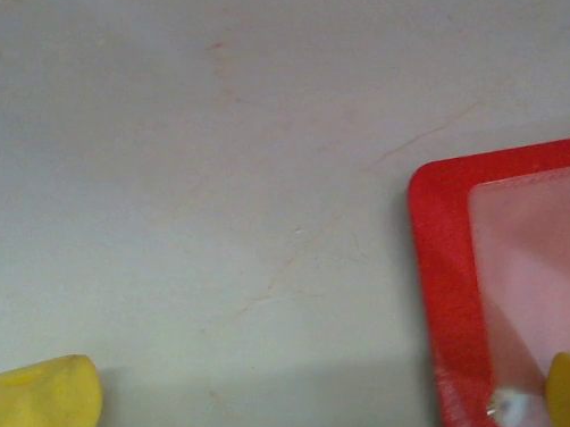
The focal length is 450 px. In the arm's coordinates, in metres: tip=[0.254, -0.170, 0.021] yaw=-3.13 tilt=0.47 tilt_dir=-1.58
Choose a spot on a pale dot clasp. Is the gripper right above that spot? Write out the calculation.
Pale dot clasp: pixel (506, 405)
Going straight down, the gripper lands at: (321, 367)
Error right in the image: about 0.042 m
Error up in the image: about -0.009 m
Image right, in the arm's axes = (cos(yaw), sin(yaw)) = (cos(-3.13), sin(-3.13)) = (-1.000, -0.012)
Image up, in the arm's axes = (-sin(yaw), cos(yaw)) = (0.012, -1.000)
Move = error right * image right + error up * image up = 0.042 * (-1.000, -0.012) + (-0.009) * (0.012, -1.000) = (-0.042, 0.008) m
Goal = tip + move = (0.254, -0.170) + (-0.042, 0.008) = (0.212, -0.162) m
Length of the move = sqrt((-0.042)^2 + 0.008^2) = 0.043 m
Lined up (within 0.02 m)? 0.043 >= 0.02, so no
